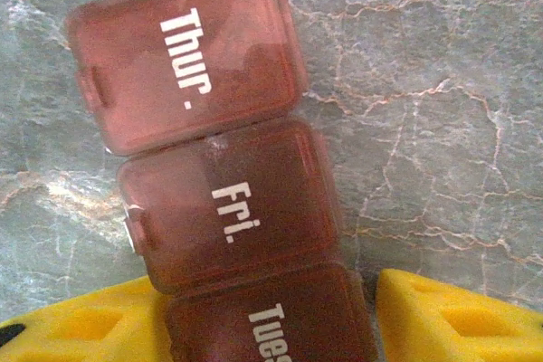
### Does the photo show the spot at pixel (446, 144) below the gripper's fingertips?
no

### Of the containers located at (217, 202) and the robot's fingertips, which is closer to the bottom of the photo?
the robot's fingertips

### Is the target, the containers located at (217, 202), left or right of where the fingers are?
left

